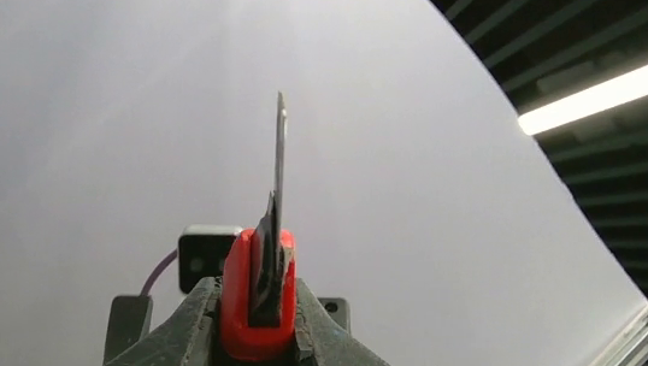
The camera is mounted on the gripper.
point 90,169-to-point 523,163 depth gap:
12cm
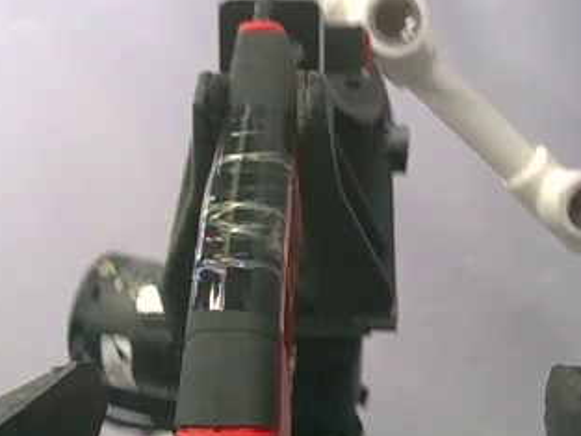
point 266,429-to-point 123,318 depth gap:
20cm
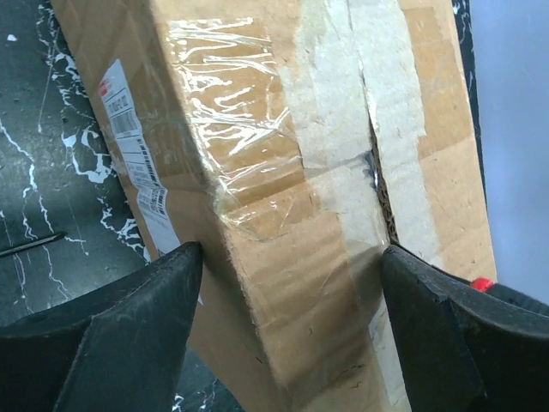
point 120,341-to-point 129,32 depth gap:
4cm
